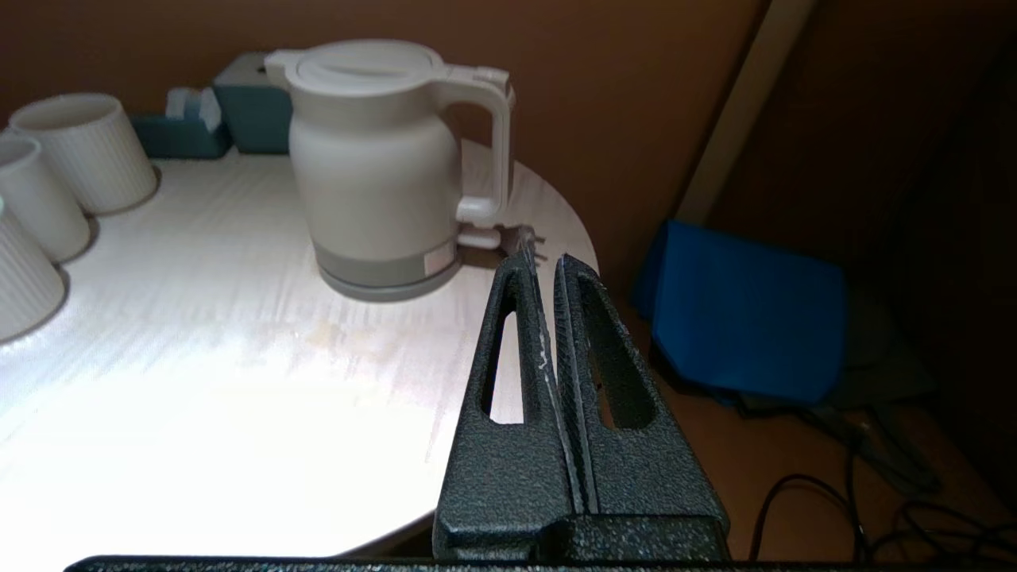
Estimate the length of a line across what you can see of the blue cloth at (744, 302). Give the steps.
Physical span ≈ 21.9 cm
Edge pixels: (721, 388), (760, 245)
Span in the image = √((760 − 721)² + (388 − 245)²) = 148 px
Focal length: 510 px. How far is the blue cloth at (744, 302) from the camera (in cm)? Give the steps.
Distance = focal length × physical span ÷ span in the image = 510 × 21.9 ÷ 148 = 75.5 cm
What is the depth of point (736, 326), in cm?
71.2
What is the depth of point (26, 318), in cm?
39.7
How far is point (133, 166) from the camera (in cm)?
52.6
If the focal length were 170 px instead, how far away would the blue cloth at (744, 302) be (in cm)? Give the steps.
Distance = focal length × physical span ÷ span in the image = 170 × 21.9 ÷ 148 = 25.2 cm
